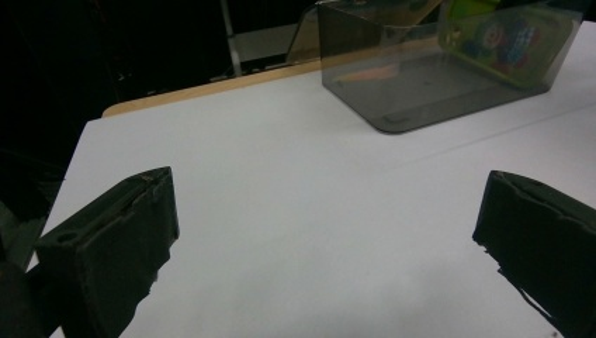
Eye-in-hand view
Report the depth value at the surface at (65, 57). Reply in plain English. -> From the viewpoint of this photo, the surface at (65, 57) is 113.4 centimetres away.
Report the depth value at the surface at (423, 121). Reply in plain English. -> From the viewpoint of this photo, the surface at (423, 121) is 29.6 centimetres away.
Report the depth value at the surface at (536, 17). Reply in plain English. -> From the viewpoint of this photo, the surface at (536, 17) is 27.3 centimetres away.
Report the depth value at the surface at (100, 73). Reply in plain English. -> From the viewpoint of this photo, the surface at (100, 73) is 120.8 centimetres away.
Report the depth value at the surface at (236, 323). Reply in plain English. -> From the viewpoint of this photo, the surface at (236, 323) is 16.4 centimetres away.
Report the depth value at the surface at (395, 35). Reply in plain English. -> From the viewpoint of this photo, the surface at (395, 35) is 24.1 centimetres away.
